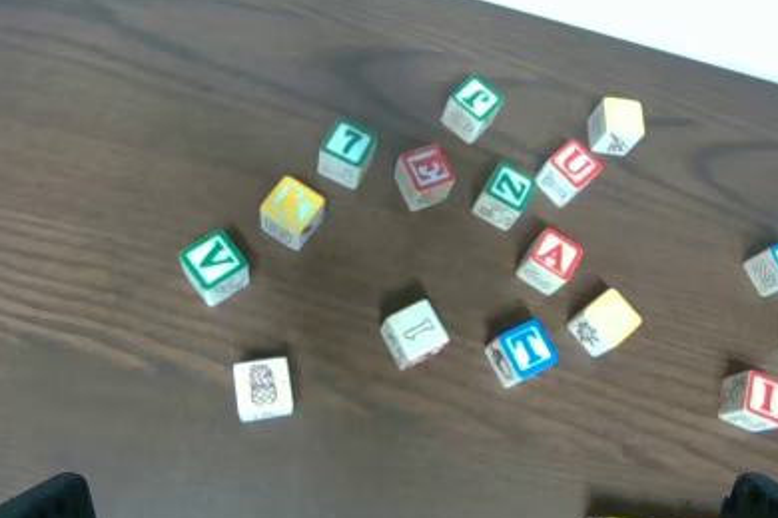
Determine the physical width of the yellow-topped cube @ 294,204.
That'd be about 36 millimetres.
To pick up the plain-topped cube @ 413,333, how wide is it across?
36 millimetres, roughly.
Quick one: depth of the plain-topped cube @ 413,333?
Close to 395 millimetres.
